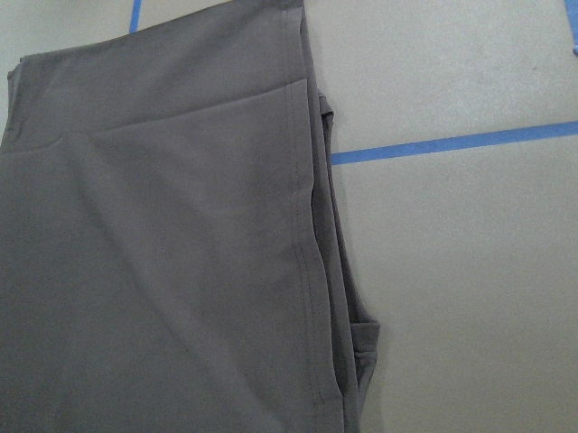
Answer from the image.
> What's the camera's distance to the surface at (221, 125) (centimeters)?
37.1 cm
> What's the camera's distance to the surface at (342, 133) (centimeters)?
33.4 cm
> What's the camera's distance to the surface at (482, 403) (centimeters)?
24.7 cm
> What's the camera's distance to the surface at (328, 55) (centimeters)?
36.2 cm
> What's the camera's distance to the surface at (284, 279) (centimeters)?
30.5 cm
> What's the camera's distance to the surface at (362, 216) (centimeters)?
30.7 cm
